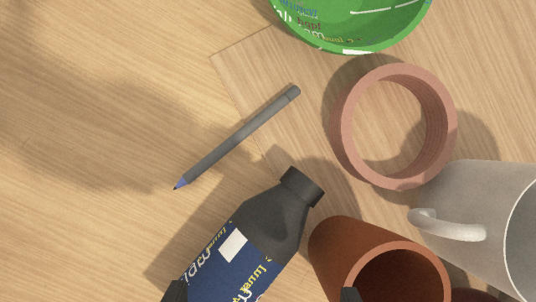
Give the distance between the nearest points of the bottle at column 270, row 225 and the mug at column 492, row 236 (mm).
63mm.
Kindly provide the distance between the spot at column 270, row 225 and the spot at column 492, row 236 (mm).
131mm.
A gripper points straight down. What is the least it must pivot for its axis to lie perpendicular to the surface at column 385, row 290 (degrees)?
85 deg.
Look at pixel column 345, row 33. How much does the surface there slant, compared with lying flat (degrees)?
39 deg.
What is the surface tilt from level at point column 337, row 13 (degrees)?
0 deg.
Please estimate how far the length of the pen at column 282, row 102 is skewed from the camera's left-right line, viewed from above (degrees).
39 deg.
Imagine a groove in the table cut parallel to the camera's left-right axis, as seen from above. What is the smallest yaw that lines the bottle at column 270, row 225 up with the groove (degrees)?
50 deg.
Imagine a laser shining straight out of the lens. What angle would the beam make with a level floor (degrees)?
81 deg.
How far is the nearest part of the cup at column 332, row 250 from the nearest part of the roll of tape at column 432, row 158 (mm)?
27mm.
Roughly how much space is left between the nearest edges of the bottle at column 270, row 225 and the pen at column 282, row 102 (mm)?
35mm.
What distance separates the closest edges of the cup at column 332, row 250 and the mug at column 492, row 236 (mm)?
16mm.
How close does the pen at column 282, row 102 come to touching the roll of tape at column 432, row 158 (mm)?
28mm.
